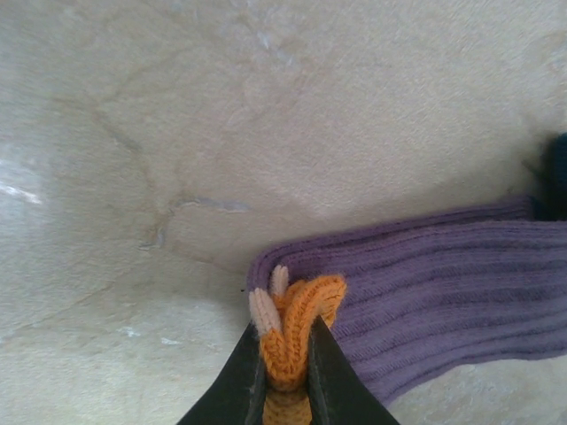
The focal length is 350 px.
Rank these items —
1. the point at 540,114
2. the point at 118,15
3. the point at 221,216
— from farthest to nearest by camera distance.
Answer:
1. the point at 540,114
2. the point at 221,216
3. the point at 118,15

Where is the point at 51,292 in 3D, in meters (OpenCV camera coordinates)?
(-0.057, 0.021, 0.086)

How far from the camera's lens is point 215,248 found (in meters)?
0.097

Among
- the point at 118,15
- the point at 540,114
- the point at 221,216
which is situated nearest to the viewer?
the point at 118,15

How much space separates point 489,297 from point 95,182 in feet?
0.475

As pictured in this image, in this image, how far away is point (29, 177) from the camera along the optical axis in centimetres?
7.5

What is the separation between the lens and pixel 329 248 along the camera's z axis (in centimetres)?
10.6

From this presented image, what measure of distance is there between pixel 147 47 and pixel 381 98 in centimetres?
6.1

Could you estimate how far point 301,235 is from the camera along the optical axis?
0.343 ft

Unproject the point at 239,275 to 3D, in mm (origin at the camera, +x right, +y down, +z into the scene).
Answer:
(-12, 19, 103)

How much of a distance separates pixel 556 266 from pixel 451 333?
4.8cm

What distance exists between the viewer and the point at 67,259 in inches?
3.32

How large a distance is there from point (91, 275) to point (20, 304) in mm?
17

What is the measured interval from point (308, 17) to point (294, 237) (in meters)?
0.059

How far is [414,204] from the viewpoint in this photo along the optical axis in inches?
4.53

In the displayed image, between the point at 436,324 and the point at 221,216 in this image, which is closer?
the point at 221,216

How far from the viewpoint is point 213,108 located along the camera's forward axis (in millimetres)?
82

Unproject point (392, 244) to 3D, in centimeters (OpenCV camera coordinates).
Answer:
(3.6, 1.1, 11.1)

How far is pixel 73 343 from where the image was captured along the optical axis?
9.3cm

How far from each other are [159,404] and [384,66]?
12.4 cm

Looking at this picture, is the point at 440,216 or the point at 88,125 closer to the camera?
the point at 88,125

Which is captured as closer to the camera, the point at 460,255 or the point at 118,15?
the point at 118,15

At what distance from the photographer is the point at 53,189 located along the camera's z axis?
7.7cm
